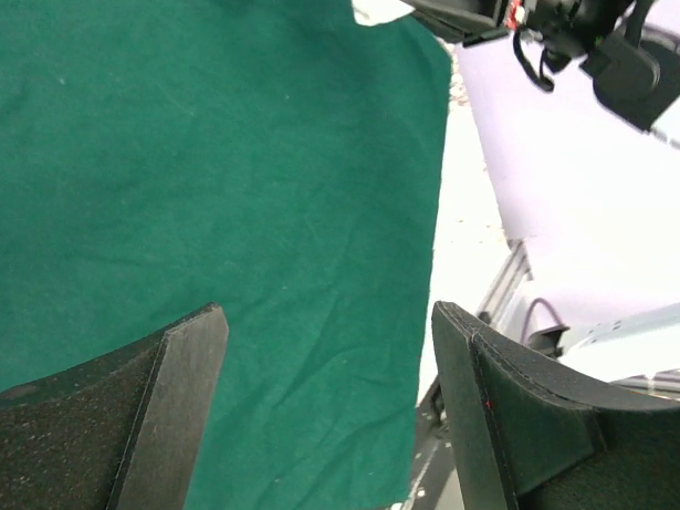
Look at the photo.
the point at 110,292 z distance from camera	26 centimetres
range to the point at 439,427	54 centimetres
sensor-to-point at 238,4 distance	35 centimetres
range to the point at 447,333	13 centimetres
